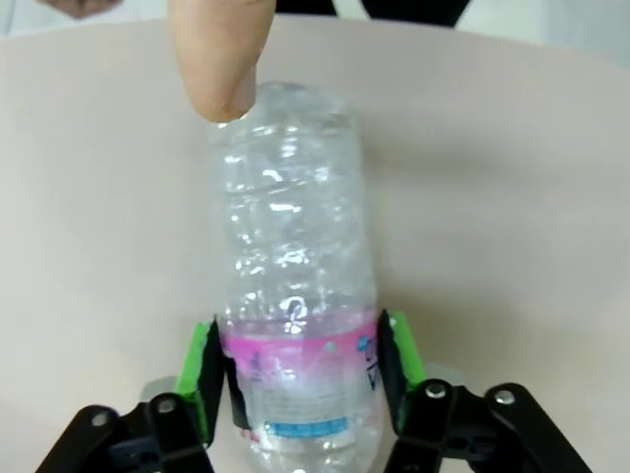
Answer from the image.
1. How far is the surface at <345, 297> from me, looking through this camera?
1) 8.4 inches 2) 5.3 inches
2
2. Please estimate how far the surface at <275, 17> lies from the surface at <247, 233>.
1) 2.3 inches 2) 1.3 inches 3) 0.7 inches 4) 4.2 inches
4
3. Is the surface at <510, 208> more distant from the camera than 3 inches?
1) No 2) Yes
2
